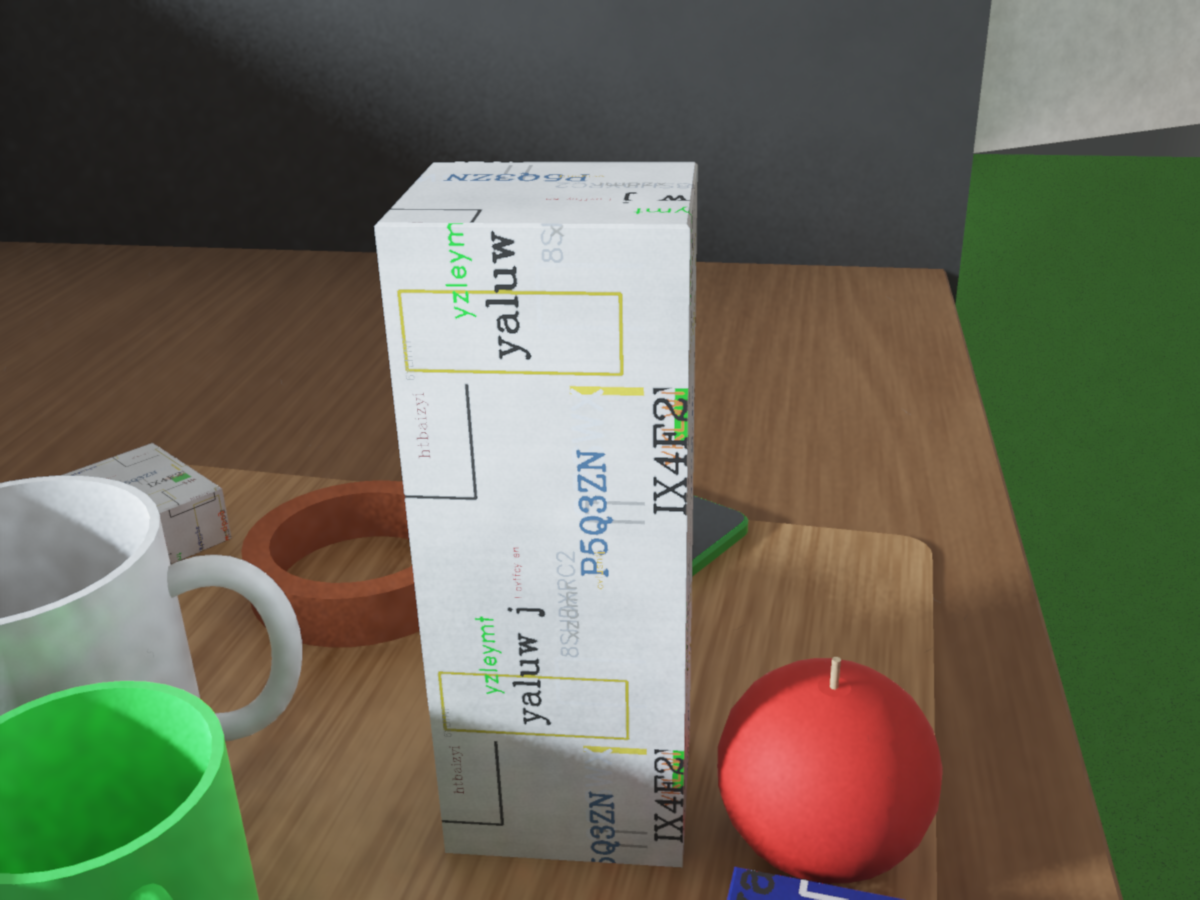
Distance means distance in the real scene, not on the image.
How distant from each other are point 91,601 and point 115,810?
0.210ft

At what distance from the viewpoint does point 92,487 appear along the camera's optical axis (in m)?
0.400

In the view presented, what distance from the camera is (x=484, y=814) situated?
0.379 meters

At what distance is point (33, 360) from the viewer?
0.782 m

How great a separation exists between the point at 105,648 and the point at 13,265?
72.7 cm

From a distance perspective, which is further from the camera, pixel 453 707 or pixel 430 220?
pixel 453 707

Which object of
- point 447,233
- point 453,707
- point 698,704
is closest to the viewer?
point 447,233

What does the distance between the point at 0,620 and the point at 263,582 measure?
0.080 meters

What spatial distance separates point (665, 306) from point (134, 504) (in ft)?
0.665

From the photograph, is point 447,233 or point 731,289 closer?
point 447,233

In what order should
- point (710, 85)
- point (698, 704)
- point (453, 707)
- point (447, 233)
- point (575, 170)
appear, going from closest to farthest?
point (447, 233) → point (575, 170) → point (453, 707) → point (698, 704) → point (710, 85)

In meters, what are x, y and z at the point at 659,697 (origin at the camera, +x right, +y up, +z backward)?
(0.017, -0.073, -0.350)

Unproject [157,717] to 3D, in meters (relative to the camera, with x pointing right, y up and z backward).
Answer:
(-0.125, -0.075, -0.337)

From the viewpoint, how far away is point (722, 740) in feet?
1.225

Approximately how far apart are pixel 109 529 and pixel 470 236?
195mm

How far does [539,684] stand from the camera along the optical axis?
35.3 cm

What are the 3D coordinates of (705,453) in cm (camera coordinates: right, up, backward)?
(5.7, -0.2, -64.2)

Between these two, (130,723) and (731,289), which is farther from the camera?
(731,289)

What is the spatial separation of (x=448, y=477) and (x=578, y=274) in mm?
69

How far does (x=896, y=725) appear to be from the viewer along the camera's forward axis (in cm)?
35.2

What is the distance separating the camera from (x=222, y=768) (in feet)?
1.007

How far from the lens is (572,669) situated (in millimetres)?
349

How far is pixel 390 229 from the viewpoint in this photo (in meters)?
0.293
